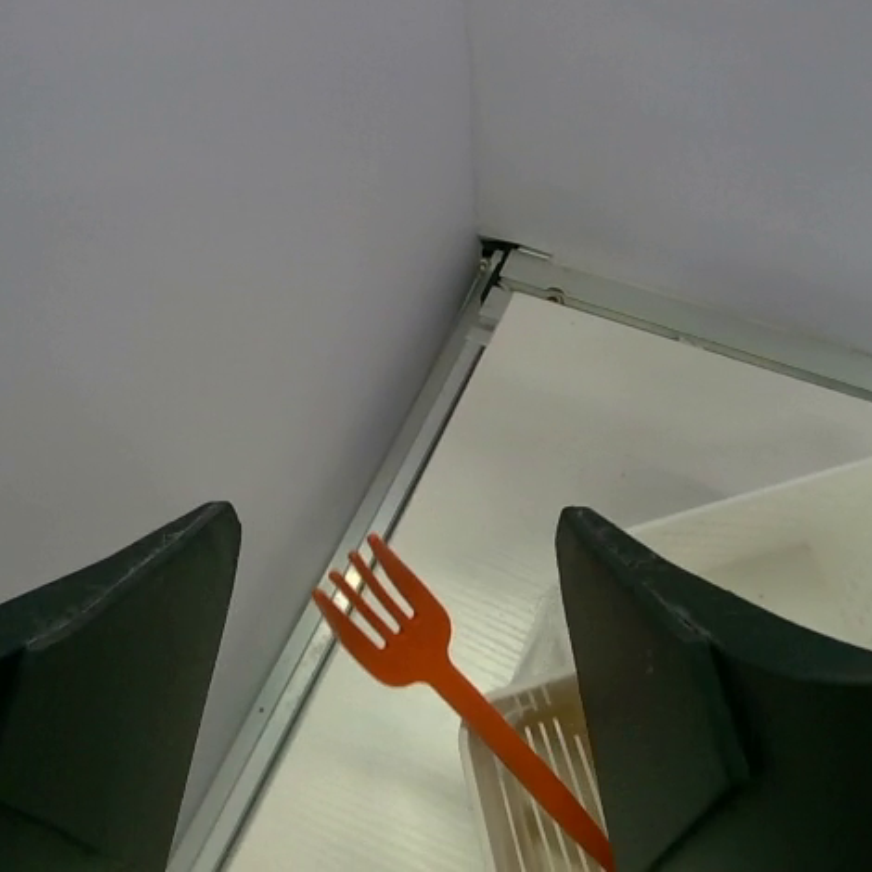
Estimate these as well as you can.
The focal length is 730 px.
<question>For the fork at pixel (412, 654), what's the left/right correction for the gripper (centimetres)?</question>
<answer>Around 0.3 cm right.</answer>
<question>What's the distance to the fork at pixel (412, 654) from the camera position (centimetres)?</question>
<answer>Roughly 16.1 cm from the viewpoint.</answer>
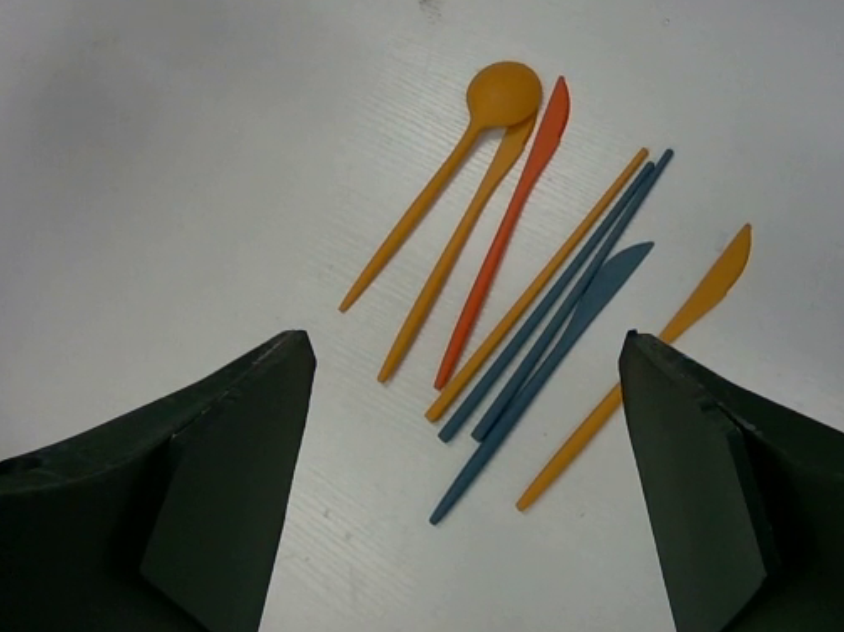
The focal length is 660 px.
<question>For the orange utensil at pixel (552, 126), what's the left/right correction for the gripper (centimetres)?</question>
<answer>Around 4.9 cm right.</answer>
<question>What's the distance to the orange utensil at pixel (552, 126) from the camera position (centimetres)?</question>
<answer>Roughly 37.1 cm from the viewpoint.</answer>
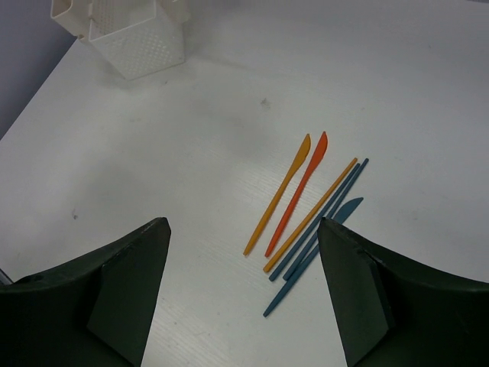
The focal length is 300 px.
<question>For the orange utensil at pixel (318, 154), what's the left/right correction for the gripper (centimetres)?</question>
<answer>Around 10.2 cm right.</answer>
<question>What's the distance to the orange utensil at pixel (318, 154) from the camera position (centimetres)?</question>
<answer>Roughly 40.8 cm from the viewpoint.</answer>
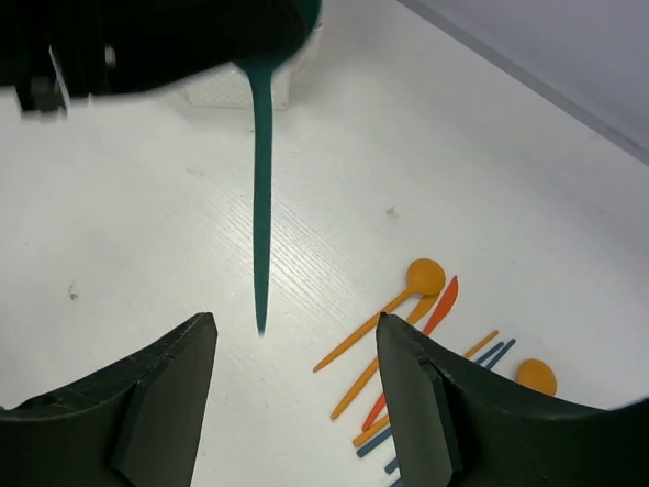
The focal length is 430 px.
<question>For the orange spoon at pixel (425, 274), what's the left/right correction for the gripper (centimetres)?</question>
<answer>Around 13.8 cm right.</answer>
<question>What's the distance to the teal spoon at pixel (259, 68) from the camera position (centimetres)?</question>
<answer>Roughly 15.2 cm from the viewpoint.</answer>
